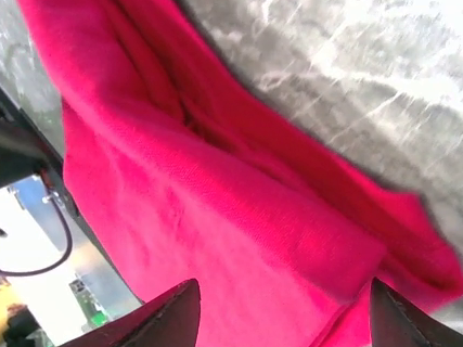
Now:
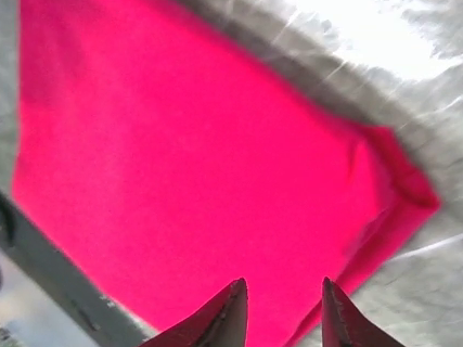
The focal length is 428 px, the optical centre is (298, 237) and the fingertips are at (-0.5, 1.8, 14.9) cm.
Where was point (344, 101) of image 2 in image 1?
[388, 145]
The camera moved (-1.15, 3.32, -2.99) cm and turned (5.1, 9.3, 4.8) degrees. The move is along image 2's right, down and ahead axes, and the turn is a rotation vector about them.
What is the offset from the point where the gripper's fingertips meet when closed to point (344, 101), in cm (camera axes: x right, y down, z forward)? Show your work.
Match in image 1: (388, 145)
Lens distortion: small
With the camera's turn undone = (388, 145) rotated by (-5.1, -9.3, -4.8) degrees = (310, 182)
Parallax in y = 182 - 101 = 81 px
Pixels from centre = 182 - 237 = -55 px
Depth = (focal length * move down - pixels from centre * move ahead) / parallax = (428 * 3.32 - (-55) * (-2.99)) / 81 = (1420.96 - 164.45) / 81 = 1256.51 / 81 = 15.5 cm
Right of the camera = (x - centre x) * depth / focal length = (344 - 298) * 15.5 / 428 = 1.7 cm
Down from the camera = (y - centre y) * depth / focal length = (101 - 237) * 15.5 / 428 = -4.9 cm
Offset = (right, down, depth) - fingertips = (1.7, -4.9, 15.5) - (-0.5, 1.8, 14.9) = (2.2, -6.7, 0.6) cm
Is that point where the fingertips would close? no
